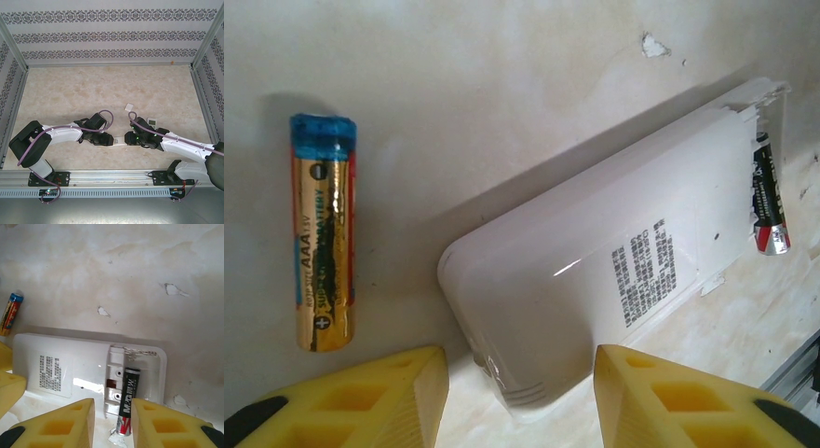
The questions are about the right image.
camera proximity the point at (736, 90) vs the worktop at (503, 93):
The worktop at (503, 93)
camera range to the gold AAA battery at (322, 233):
63mm
relative depth the point at (516, 186) wrt the point at (273, 40):
31mm
front-most of the point at (736, 403), the point at (555, 388):
The point at (736, 403)
which farther the point at (599, 215) vs the point at (757, 106):
The point at (757, 106)
line length the gold AAA battery at (322, 233) to the worktop at (503, 93):
47mm
